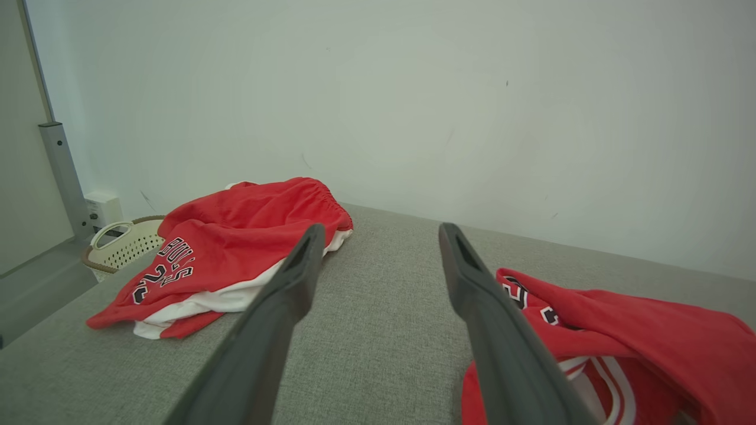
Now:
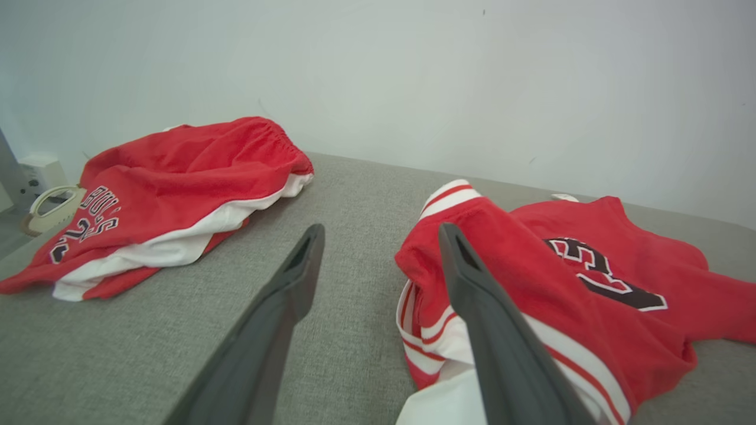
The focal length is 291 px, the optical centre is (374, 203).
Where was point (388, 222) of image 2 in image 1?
[419, 278]
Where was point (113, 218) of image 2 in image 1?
[189, 267]
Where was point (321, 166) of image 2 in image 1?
[357, 219]
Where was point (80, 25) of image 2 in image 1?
[153, 86]
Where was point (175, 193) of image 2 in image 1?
[240, 247]
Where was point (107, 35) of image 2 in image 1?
[176, 95]
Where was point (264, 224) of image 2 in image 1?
hidden
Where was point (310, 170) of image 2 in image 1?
[351, 226]
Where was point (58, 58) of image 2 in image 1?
[131, 112]
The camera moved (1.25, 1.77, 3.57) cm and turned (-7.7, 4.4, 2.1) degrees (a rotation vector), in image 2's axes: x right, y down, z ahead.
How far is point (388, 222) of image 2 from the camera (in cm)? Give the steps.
In image 1: (419, 278)
Lens distortion: small
With the camera's turn undone = (419, 278) rotated by (7.7, -4.4, -2.1) degrees = (397, 236)
Disparity in y = 236 − 222 = 14 px
Pixels from centre = 236 − 203 = 33 px
Depth = (focal length × move down − pixels from centre × move ahead) / disparity = (291 × 1.77 − 33 × 3.57) / 14 = (515.07 − 117.81) / 14 = 397.26 / 14 = 28.4 cm
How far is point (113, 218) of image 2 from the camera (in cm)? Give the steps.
In image 1: (189, 267)
Lens distortion: too large to triangulate
Depth ≈ 20.9 cm
